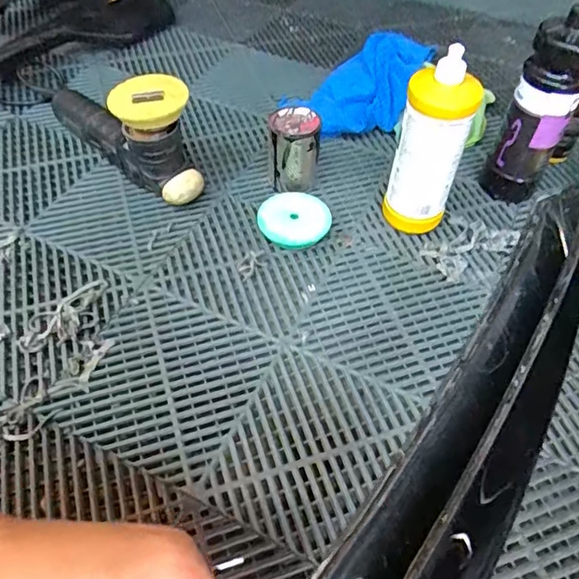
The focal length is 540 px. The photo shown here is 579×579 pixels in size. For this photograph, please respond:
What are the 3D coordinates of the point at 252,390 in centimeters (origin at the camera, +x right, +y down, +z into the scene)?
(-4.0, 11.0, 58.3)

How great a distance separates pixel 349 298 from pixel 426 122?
22.8cm

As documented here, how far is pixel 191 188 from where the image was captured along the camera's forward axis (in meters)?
0.73

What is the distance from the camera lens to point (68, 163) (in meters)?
0.82

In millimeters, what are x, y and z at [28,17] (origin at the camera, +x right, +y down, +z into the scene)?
(-552, -577, 1138)

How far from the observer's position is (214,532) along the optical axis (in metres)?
0.49

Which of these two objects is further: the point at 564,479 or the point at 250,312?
the point at 250,312

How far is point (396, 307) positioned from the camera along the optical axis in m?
0.67

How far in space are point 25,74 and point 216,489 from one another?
0.78 m

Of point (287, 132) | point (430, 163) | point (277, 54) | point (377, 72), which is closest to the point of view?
point (430, 163)

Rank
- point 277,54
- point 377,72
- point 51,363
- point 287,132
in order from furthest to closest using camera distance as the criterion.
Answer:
point 277,54, point 377,72, point 287,132, point 51,363

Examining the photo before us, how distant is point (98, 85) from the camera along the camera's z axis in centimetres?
101.8

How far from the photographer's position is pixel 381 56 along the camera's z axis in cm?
88.1

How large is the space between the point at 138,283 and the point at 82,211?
16.6 cm

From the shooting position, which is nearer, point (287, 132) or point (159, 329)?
point (159, 329)

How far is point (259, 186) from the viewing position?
0.80 metres

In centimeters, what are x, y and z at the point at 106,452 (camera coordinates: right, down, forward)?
(-18.2, 16.2, 53.4)

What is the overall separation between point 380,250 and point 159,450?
0.38m

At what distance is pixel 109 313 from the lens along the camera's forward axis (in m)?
0.64

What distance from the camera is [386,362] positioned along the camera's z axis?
2.017 feet

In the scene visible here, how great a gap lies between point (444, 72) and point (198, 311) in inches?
15.44

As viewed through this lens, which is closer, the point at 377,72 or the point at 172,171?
the point at 172,171

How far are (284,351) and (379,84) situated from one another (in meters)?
0.51
